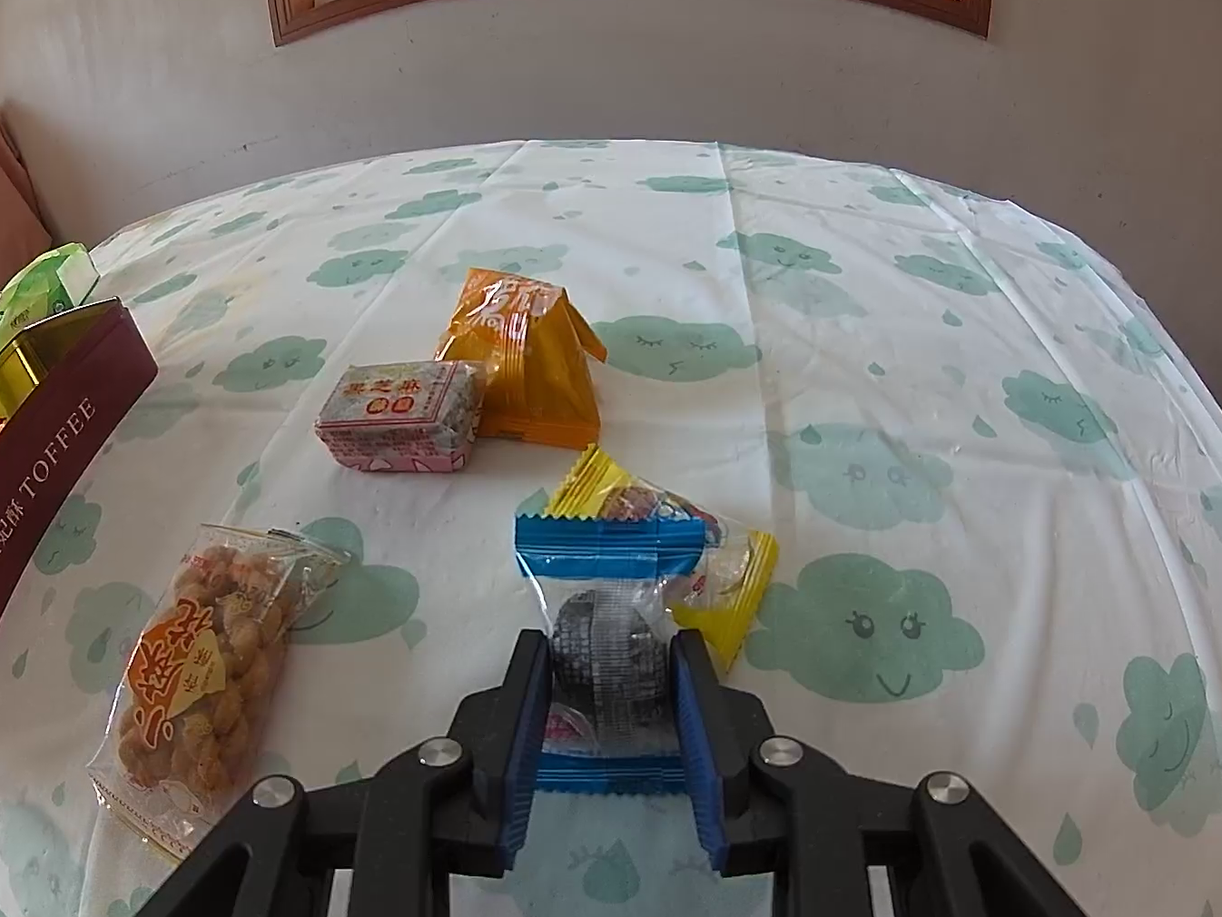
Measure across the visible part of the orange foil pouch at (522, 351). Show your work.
Actual span ≈ 5.3 cm
Edge pixels: (511, 438), (533, 279)
Span in the image = sqrt((533 - 511)^2 + (438 - 279)^2) = 161 px
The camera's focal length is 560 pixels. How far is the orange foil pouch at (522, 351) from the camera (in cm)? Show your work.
Distance from the camera = focal length * actual span / span in the image = 560 * 5.3 / 161 = 18.4 cm
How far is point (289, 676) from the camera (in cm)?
12.7
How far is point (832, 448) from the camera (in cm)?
17.5
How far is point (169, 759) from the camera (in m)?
0.09
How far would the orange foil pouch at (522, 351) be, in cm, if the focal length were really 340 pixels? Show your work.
Distance from the camera = focal length * actual span / span in the image = 340 * 5.3 / 161 = 11.2 cm
